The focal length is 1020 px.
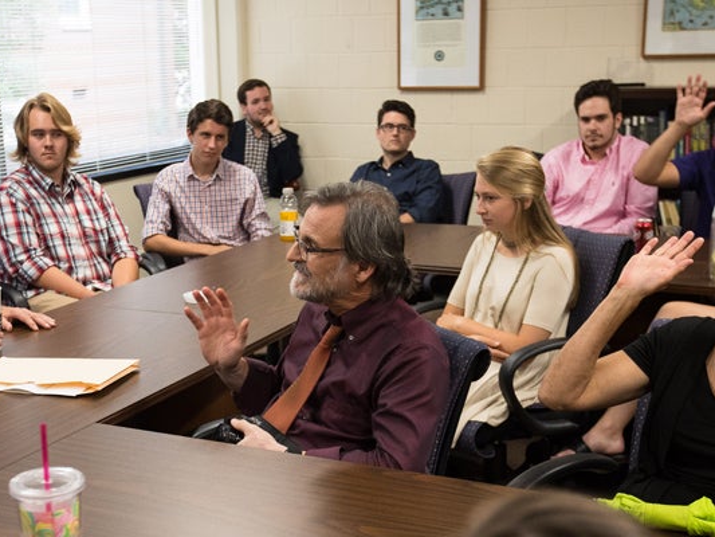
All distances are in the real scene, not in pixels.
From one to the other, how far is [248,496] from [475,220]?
512 centimetres

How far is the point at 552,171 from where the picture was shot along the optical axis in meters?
5.20

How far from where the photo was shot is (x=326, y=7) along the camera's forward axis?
6.82 m

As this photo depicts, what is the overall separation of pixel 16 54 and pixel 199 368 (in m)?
3.36

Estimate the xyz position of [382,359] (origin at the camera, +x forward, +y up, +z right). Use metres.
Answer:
(2.24, -0.20, 0.05)

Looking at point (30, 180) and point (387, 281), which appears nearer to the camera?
point (387, 281)

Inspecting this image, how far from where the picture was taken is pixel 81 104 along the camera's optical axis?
19.1 feet

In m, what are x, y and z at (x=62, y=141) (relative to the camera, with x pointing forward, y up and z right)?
(4.22, 0.54, -1.25)

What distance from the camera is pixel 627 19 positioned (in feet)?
19.9

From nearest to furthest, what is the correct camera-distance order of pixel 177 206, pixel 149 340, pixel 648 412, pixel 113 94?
1. pixel 648 412
2. pixel 149 340
3. pixel 177 206
4. pixel 113 94

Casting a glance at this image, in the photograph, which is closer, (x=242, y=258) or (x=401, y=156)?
(x=242, y=258)

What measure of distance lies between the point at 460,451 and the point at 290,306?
2.40 feet

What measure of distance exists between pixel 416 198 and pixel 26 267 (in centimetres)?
221

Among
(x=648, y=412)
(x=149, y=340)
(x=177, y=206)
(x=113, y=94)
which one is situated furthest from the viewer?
(x=113, y=94)

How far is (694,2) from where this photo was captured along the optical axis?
591cm

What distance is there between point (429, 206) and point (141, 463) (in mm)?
3628

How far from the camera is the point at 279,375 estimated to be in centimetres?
263

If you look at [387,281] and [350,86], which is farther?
[350,86]

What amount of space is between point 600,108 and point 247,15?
298 centimetres

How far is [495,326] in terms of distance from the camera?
10.8ft

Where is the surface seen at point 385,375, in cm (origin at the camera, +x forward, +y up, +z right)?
(222, -23, 6)

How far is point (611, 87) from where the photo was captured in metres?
5.04

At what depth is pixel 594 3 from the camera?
6.13 meters
